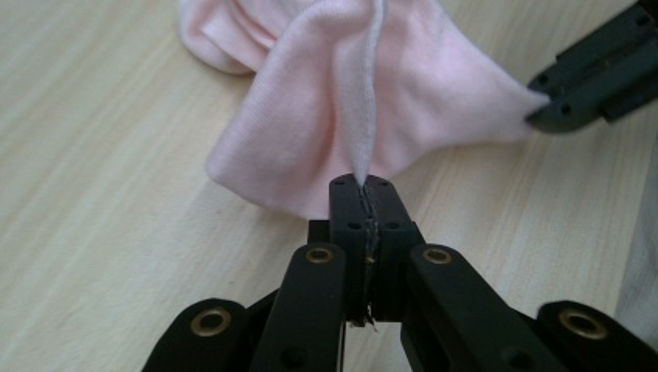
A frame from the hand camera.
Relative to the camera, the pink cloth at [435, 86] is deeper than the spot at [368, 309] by 3.7 cm.
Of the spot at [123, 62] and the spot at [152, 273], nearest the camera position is the spot at [152, 273].
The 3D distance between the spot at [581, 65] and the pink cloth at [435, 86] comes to 4.6 cm.
